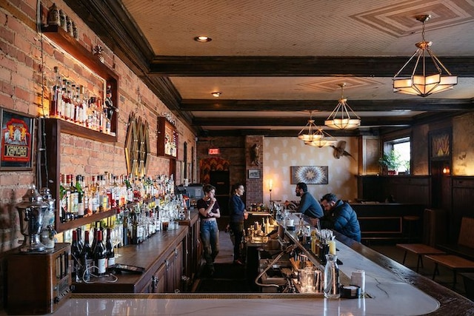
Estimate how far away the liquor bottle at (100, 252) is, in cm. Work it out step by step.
Endpoints: (100, 230), (99, 274)
True size ~ 34.4 cm
Size in the image = sqrt((100 - 99)**2 + (274 - 230)**2) = 44 px
Focal length ~ 420 px
Distance = focal length * true size / size in the image = 420 * 34.4 / 44 = 328.4 cm
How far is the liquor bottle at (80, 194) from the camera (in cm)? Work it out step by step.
Endpoints: (78, 176), (81, 216)
True size ~ 30.7 cm
Size in the image = sqrt((81 - 78)**2 + (216 - 176)**2) = 40 px
Distance = focal length * true size / size in the image = 420 * 30.7 / 40 = 322.4 cm
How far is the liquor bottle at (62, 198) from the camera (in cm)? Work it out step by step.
Endpoints: (62, 174), (63, 222)
True size ~ 33.5 cm
Size in the image = sqrt((63 - 62)**2 + (222 - 174)**2) = 48 px
Distance = focal length * true size / size in the image = 420 * 33.5 / 48 = 293.1 cm
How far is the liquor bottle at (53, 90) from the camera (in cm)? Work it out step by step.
Endpoints: (58, 66), (52, 116)
True size ~ 34.5 cm
Size in the image = sqrt((58 - 52)**2 + (116 - 66)**2) = 50 px
Distance = focal length * true size / size in the image = 420 * 34.5 / 50 = 289.8 cm
